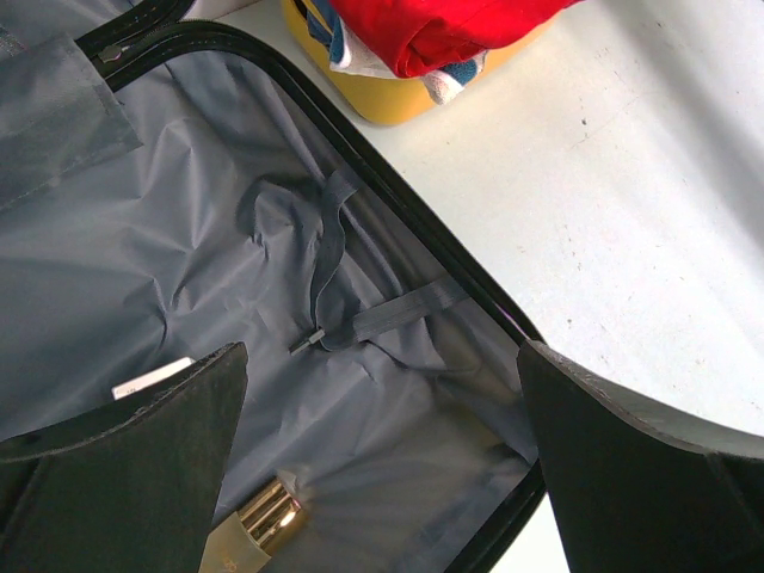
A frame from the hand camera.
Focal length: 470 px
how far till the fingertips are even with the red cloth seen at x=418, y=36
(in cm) 22.9 cm.
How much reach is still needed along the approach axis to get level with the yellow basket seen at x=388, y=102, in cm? 32.6 cm.
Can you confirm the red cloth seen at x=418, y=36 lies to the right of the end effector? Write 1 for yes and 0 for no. 1
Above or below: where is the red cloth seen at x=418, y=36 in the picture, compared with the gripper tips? Above.
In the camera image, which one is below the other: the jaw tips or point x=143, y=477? Point x=143, y=477.
